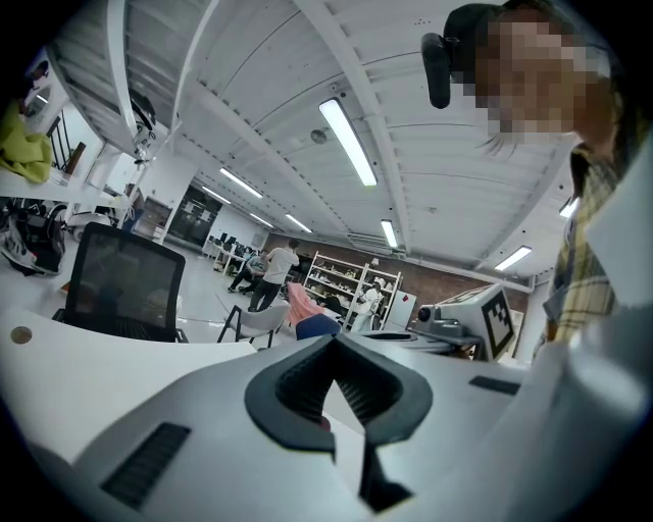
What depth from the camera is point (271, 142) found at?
2188 millimetres

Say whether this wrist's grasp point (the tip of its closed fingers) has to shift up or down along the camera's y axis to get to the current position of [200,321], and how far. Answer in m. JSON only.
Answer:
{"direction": "down", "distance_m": 0.780}

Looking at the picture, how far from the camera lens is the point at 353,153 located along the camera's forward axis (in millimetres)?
1539

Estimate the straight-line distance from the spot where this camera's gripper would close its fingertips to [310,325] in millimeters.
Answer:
1329

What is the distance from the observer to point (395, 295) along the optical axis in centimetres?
380.4

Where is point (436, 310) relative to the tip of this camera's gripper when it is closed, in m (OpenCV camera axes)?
(0.114, 0.005, 0.041)

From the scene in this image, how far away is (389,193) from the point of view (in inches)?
97.84

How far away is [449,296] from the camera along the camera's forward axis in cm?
353.9

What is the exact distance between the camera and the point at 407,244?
3.733m

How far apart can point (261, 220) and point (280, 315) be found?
4.610 meters

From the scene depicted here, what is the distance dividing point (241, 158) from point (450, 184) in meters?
4.071

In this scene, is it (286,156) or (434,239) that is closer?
(286,156)

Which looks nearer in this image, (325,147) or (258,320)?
(258,320)

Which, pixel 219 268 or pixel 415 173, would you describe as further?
pixel 219 268

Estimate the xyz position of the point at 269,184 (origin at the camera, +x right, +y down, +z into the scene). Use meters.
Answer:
(-1.554, -1.978, 3.642)

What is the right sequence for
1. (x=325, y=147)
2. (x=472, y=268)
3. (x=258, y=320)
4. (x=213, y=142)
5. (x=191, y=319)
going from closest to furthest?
(x=258, y=320), (x=191, y=319), (x=325, y=147), (x=213, y=142), (x=472, y=268)

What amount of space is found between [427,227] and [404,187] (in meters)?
1.275

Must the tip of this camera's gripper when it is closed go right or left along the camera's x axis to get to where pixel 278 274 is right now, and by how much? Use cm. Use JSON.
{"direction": "left", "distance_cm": 89.7}

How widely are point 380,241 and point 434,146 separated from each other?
122.28 inches

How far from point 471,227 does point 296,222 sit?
452.3cm

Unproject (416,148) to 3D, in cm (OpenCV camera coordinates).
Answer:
(104.4, -133.7, 146.4)

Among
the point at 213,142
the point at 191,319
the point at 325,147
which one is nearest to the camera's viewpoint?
the point at 191,319

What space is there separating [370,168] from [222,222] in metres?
4.999

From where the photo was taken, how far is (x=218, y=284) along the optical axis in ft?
10.632

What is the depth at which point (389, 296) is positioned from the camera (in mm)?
3966

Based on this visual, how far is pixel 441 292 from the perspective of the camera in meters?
3.681

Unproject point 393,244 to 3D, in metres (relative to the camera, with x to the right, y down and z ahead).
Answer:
(1.545, -0.376, 3.570)
